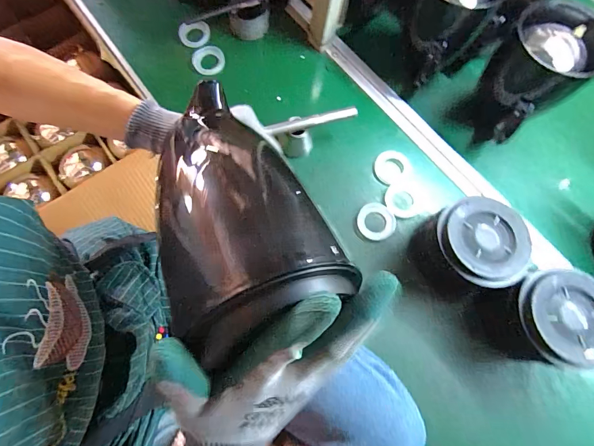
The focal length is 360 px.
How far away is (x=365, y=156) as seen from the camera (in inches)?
24.91

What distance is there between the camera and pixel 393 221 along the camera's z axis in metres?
0.601

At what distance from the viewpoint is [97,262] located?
413mm

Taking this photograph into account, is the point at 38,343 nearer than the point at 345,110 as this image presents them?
Yes

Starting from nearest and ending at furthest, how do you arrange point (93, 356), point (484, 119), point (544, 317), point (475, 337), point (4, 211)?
point (4, 211) < point (93, 356) < point (544, 317) < point (475, 337) < point (484, 119)

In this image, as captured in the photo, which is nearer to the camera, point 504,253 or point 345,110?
point 504,253

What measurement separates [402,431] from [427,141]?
471mm

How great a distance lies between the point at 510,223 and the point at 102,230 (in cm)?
55.2

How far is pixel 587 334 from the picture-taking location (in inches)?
18.86

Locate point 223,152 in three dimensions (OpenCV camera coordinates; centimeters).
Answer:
(-6.6, -6.4, 31.3)

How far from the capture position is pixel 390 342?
0.590 m

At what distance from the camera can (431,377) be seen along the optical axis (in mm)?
567

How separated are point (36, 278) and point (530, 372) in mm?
634

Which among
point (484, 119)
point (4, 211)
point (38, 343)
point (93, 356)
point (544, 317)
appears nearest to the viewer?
point (4, 211)

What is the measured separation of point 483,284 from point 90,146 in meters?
0.713

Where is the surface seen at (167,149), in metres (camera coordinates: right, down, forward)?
(-0.128, -0.073, 0.338)

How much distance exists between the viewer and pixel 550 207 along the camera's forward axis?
0.658m

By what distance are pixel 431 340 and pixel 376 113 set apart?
15.84 inches

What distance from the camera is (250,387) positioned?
0.226 meters

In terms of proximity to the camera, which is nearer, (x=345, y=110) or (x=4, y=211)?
(x=4, y=211)

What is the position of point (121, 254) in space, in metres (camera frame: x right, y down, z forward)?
(-0.218, 0.038, 0.433)

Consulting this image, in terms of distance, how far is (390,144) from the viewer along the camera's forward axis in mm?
651

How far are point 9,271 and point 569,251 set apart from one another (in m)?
0.763
